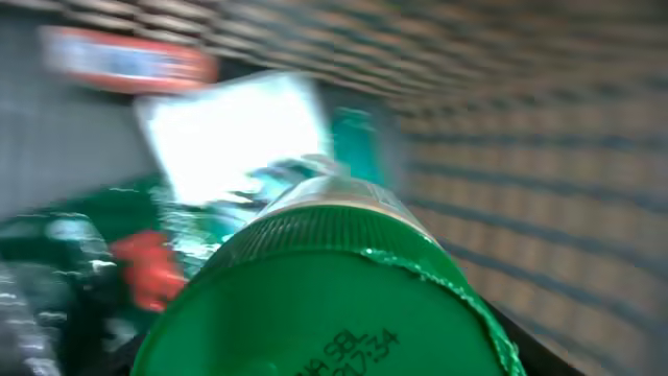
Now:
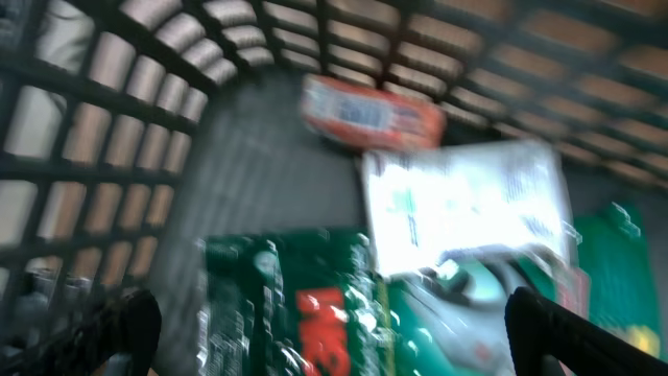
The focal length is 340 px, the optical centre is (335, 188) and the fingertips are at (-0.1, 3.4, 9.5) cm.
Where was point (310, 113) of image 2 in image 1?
[61, 66]
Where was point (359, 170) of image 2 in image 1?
[135, 118]
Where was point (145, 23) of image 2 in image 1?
out of view
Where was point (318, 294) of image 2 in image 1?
[135, 239]
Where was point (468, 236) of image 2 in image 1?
[255, 156]
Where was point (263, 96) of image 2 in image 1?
out of view
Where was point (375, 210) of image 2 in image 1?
[164, 153]
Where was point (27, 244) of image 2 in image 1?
out of view
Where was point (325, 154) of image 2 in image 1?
[90, 105]
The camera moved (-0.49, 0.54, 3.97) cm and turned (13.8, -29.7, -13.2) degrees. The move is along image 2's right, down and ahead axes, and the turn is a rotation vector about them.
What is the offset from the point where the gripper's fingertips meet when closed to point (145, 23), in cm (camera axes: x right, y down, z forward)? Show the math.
Same point in image 1: out of view, so can't triangulate
Depth ≈ 15.0 cm
Right of the camera ≈ -8.5 cm
Down from the camera ≈ -7.4 cm
Offset = (right, down, depth) − fingertips = (-8.5, -7.4, 15.0) − (-0.1, 3.4, 9.5) = (-8.4, -10.8, 5.5) cm
If I closed now, would that point be between the fingertips? no
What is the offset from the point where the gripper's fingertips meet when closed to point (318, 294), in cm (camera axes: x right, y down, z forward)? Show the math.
Same point in image 1: (135, 239)
Lens distortion: small
Corrected for the turn = (135, 239) rotated by (-13.8, 29.7, 13.2) degrees = (311, 290)
Parallax in x = 311 − 318 = -7 px, too small to triangulate
Depth ≈ 22.0 cm
Right of the camera = (x − centre x) × depth ÷ focal length = (318 − 335) × 22.0 ÷ 340 = -1.1 cm
Down from the camera = (y − centre y) × depth ÷ focal length = (294 − 188) × 22.0 ÷ 340 = 6.9 cm
Offset = (right, down, depth) − fingertips = (-1.1, 6.9, 22.0) − (-0.1, 3.4, 9.5) = (-1.0, 3.5, 12.5) cm
If I closed now, would that point be between the fingertips? no
